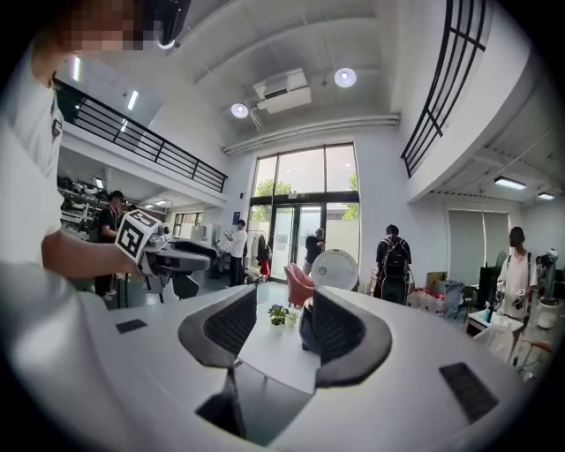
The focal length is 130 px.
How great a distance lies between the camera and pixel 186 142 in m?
3.43

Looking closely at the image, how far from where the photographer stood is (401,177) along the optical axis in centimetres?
266.6

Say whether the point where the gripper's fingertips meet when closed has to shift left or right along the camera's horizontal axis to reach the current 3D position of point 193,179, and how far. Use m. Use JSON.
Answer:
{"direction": "left", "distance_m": 2.932}

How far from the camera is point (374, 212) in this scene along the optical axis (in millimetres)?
2873

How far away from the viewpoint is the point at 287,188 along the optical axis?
4273mm

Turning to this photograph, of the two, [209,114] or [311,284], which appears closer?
[311,284]

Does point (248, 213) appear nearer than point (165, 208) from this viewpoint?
Yes

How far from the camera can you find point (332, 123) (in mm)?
3346

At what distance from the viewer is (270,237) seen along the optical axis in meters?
4.13

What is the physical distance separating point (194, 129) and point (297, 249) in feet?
17.39

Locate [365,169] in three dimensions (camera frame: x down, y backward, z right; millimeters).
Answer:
(-1379, -3121, 2226)

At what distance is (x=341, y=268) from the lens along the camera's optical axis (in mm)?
707

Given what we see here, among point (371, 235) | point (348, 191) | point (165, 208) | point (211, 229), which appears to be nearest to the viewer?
point (371, 235)

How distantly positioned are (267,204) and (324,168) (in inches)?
84.33

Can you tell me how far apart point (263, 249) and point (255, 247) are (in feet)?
0.74

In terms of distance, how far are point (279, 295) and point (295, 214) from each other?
2285 mm

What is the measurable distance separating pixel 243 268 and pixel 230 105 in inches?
216.38

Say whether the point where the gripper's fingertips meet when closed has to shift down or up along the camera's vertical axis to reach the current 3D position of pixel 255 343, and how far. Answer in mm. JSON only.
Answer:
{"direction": "down", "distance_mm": 547}

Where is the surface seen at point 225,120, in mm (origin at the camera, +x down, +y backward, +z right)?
(-4051, -4372, -2299)

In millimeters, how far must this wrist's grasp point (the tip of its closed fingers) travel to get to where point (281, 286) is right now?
3914

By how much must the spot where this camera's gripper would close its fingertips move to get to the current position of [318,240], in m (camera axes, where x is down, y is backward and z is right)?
(0.372, -2.771, 0.788)

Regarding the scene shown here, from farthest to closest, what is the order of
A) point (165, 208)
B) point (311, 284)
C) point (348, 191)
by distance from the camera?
point (165, 208)
point (348, 191)
point (311, 284)

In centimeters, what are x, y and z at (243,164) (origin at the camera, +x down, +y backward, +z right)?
(-221.4, -487.3, -154.6)

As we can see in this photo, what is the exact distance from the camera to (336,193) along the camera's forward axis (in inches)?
140.50

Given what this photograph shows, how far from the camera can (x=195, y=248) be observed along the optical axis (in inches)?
10.19

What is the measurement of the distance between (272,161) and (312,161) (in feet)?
5.09

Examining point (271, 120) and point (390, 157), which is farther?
point (271, 120)
